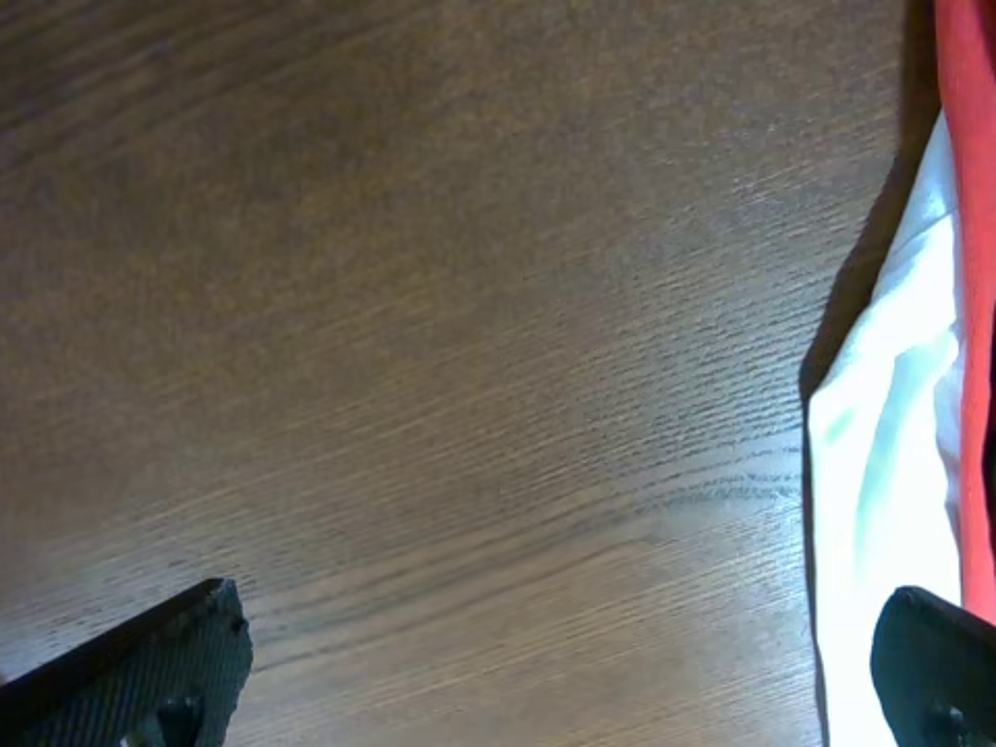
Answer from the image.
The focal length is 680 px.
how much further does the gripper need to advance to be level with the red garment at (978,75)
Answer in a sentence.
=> Ignoring sideways offset, the red garment at (978,75) is ahead of the fingertips along the tool axis by 118 millimeters.
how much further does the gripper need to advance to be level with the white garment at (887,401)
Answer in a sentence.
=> Ignoring sideways offset, the white garment at (887,401) is ahead of the fingertips along the tool axis by 118 millimeters.
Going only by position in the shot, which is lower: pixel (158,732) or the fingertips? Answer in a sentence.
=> In the shot, pixel (158,732) appears lower than the fingertips.
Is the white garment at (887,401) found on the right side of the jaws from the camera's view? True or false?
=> True.
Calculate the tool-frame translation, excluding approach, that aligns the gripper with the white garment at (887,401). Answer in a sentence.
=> The gripper should go 103 millimeters to the right and 26 millimeters down.
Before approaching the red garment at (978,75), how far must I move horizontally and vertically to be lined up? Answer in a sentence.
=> Pointing the fingers straight at the red garment at (978,75) calls for a shift of 108 millimeters to the right and 69 millimeters up.
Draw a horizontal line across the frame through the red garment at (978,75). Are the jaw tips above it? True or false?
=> False.
